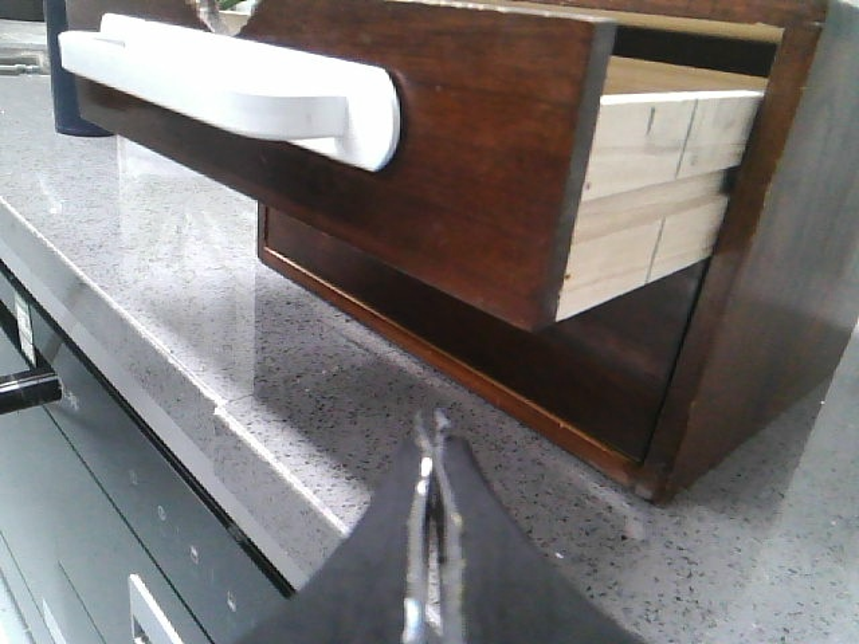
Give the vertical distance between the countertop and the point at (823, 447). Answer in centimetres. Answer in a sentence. It's 0.0 centimeters up.
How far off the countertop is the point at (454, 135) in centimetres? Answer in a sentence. It's 15.6 centimeters up.
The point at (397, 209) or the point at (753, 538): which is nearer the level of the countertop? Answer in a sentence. It's the point at (753, 538).
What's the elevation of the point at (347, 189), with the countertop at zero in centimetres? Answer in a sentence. It's 13.0 centimeters up.
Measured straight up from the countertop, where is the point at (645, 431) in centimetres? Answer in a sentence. It's 3.3 centimeters up.
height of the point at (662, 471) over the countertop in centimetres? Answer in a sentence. Its height is 1.9 centimeters.
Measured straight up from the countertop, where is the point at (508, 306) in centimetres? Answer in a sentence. Its height is 11.6 centimeters.
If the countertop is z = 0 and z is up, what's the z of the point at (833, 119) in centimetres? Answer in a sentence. It's 16.9 centimeters up.
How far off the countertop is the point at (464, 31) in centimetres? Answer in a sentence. It's 18.2 centimeters up.
